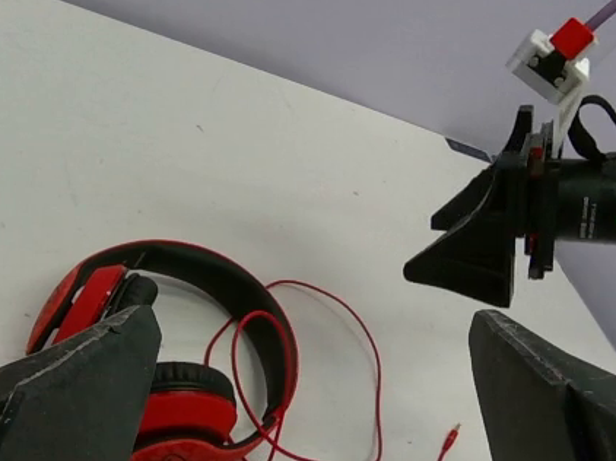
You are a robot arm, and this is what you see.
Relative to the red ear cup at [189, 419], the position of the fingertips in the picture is higher.
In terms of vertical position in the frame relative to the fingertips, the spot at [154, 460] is further down.
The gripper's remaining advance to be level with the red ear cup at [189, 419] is 4.8 cm.
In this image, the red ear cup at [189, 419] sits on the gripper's left.
